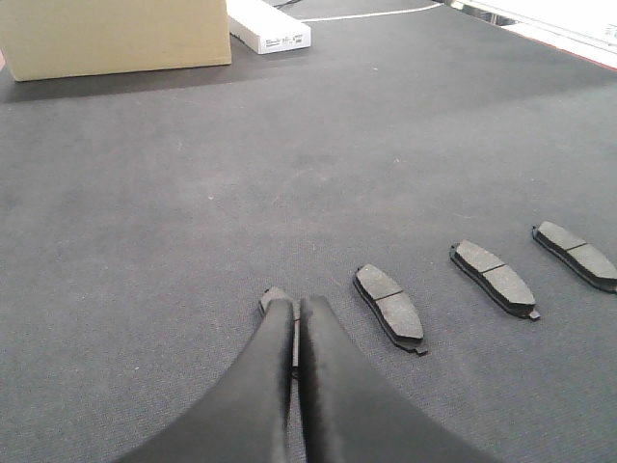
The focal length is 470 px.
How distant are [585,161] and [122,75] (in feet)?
2.879

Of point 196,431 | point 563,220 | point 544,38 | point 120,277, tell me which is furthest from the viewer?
point 544,38

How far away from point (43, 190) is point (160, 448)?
2.195ft

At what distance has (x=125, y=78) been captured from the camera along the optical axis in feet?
3.281

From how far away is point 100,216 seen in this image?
590 millimetres

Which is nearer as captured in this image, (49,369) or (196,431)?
(196,431)

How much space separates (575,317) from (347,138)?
41.8 centimetres

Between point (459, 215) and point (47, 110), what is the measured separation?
29.02 inches

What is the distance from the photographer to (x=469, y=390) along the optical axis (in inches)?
15.11

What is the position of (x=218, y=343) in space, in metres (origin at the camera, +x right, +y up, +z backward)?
(-0.070, -0.119, -0.424)

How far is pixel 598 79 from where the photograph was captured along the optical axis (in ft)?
3.124

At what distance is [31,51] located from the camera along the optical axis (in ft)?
3.136

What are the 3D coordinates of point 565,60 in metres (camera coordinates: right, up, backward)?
(0.590, 0.329, -1.049)

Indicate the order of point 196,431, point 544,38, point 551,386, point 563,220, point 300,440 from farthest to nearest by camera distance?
point 544,38 → point 563,220 → point 551,386 → point 300,440 → point 196,431

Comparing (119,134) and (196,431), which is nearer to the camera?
(196,431)

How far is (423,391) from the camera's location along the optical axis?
384 mm

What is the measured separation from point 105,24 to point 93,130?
29.4 centimetres

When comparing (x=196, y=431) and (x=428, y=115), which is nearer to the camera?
(x=196, y=431)

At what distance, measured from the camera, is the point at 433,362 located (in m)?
0.405

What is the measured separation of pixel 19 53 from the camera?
953 mm

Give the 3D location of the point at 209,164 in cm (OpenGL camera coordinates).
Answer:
(-12.7, 6.7, -69.5)

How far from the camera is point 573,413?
1.198ft

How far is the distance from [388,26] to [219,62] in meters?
0.535
